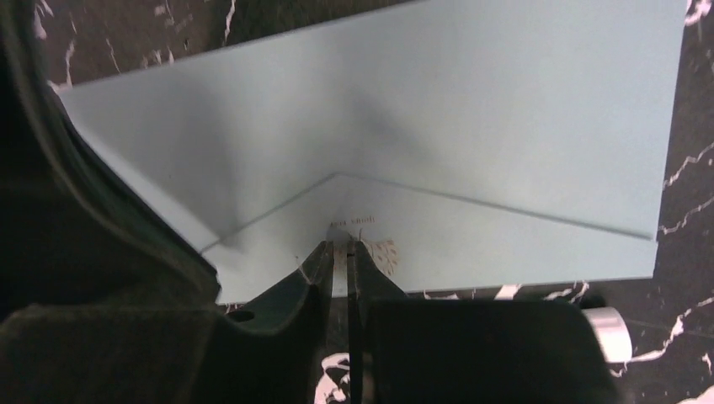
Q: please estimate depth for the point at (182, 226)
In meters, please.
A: 0.165 meters
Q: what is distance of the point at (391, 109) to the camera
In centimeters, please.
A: 12.9 centimeters
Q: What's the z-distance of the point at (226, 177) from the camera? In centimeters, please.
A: 15.1 centimeters
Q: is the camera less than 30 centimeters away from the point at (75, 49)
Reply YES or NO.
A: YES
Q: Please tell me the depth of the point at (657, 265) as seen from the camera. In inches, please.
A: 5.4 inches
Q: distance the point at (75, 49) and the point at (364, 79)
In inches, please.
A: 4.5 inches
